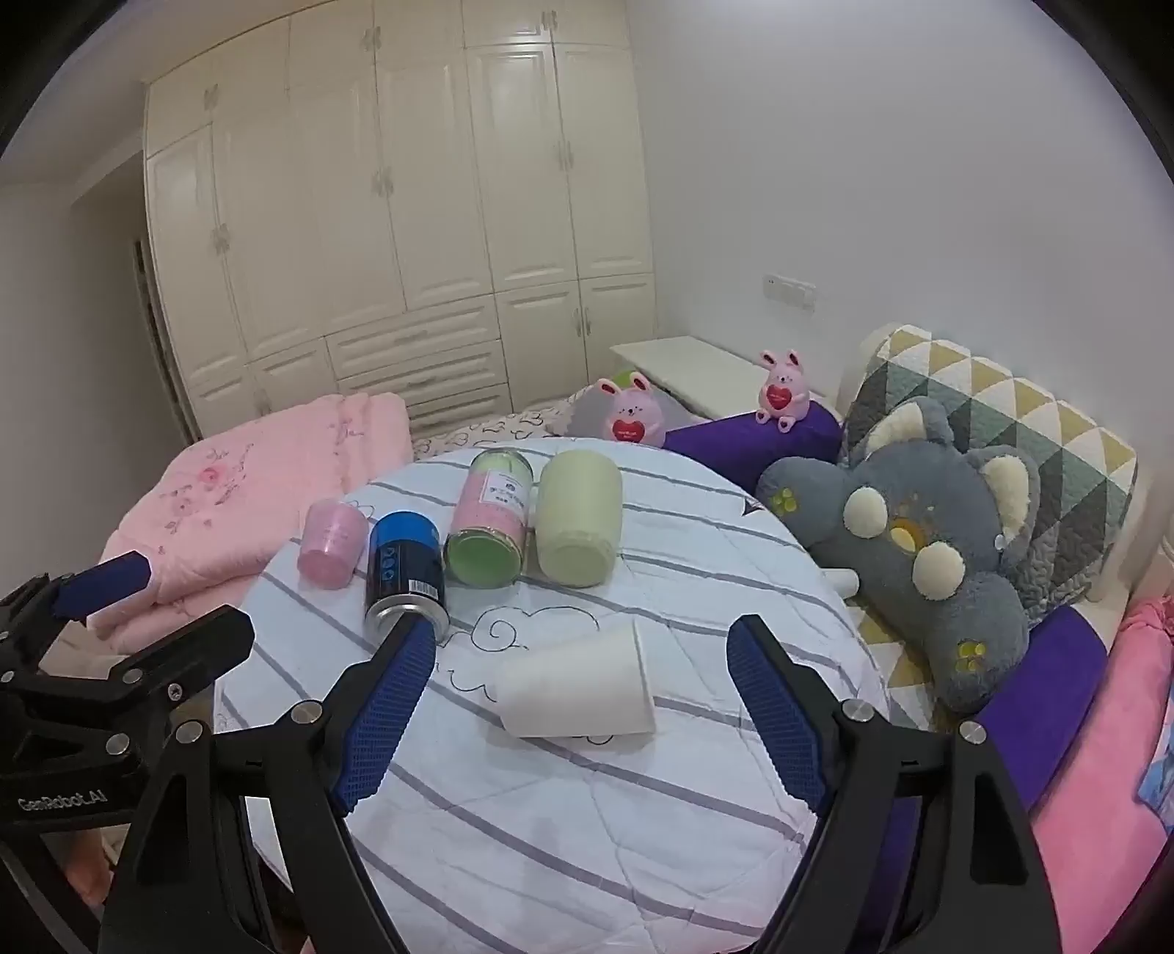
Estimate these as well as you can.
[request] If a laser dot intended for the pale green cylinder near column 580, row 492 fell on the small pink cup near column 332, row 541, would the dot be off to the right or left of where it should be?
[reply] left
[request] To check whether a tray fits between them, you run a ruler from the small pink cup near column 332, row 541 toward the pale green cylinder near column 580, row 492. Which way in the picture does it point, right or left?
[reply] right
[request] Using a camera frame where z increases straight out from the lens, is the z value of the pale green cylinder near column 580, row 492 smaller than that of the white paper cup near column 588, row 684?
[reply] no
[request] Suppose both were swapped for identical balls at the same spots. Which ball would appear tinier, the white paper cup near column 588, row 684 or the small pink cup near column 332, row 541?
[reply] the small pink cup
